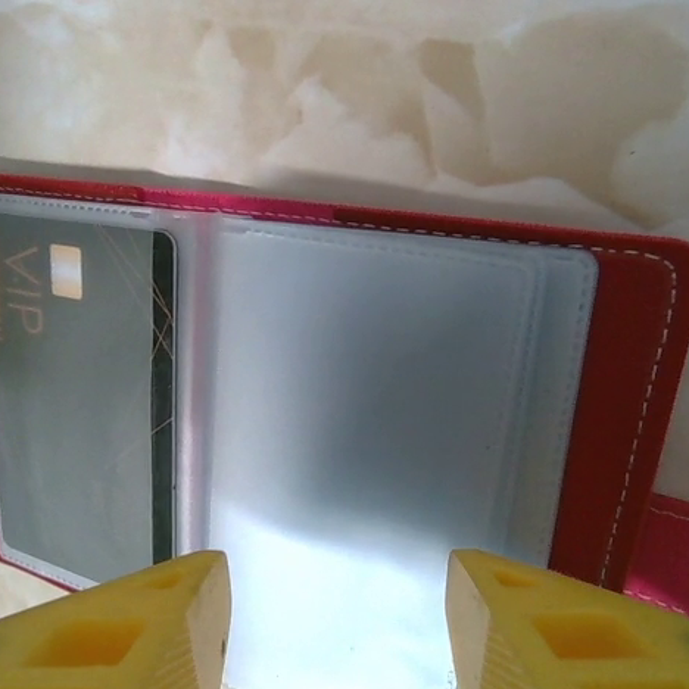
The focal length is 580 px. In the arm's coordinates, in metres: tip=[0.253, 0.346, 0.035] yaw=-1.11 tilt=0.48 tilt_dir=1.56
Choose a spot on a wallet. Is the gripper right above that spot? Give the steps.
Wallet: pixel (331, 393)
Spot straight below the gripper: (386, 514)
Gap right in the image: about -0.012 m
Gap up in the image: about 0.024 m
Image right, in the arm's axes = (cos(yaw), sin(yaw)) = (cos(-1.11), sin(-1.11)) = (0.445, -0.896)
Image up, in the arm's axes = (-sin(yaw), cos(yaw)) = (0.896, 0.445)
Move = gap right * image right + gap up * image up = -0.012 * (0.445, -0.896) + 0.024 * (0.896, 0.445) = (0.016, 0.021) m
Goal = tip + move = (0.253, 0.346) + (0.016, 0.021) = (0.269, 0.367) m
Distance to move = sqrt(0.016^2 + 0.021^2) = 0.026 m
Lined up (within 0.02 m)? 0.026 >= 0.02, so no
